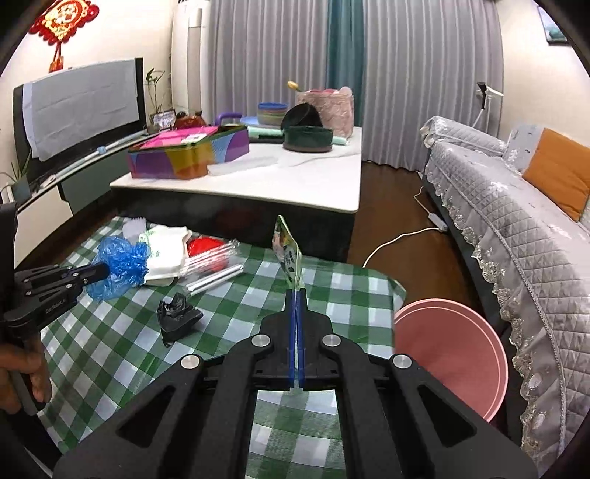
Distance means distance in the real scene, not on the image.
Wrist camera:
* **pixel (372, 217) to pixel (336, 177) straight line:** 791 mm
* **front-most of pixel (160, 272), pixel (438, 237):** pixel (160, 272)
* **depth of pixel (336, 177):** 415 mm
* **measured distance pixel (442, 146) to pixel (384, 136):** 817 mm
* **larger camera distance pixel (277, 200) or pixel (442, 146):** pixel (442, 146)
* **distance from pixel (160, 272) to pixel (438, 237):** 1176 mm
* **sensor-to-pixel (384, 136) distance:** 1818 mm
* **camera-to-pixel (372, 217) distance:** 1136 mm
